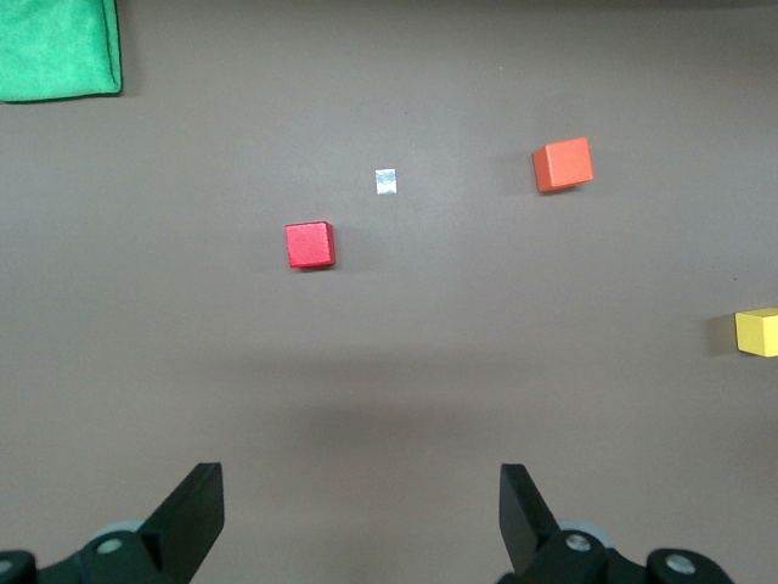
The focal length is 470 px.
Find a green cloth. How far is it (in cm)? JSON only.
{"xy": [60, 50], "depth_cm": 54.5}
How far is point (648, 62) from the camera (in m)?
0.569
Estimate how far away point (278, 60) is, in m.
0.563
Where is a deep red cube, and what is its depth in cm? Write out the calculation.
Location: (310, 243)
Edges: (287, 247), (333, 243)
Size in the image = √((333 - 287)² + (247 - 243)²) = 46 px
Real size ≈ 5.3 cm
Distance from the camera = focal length · real size / size in the image = 470 · 5.3 / 46 = 54.2 cm
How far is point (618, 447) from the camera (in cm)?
61.7
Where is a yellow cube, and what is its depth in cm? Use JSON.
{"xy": [756, 332], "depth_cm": 57.4}
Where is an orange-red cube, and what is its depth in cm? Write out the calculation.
Location: (562, 164)
Edges: (534, 171), (591, 158)
Size in the image = √((591 - 534)² + (171 - 158)²) = 58 px
Real size ≈ 6.4 cm
Distance from the camera = focal length · real size / size in the image = 470 · 6.4 / 58 = 51.9 cm
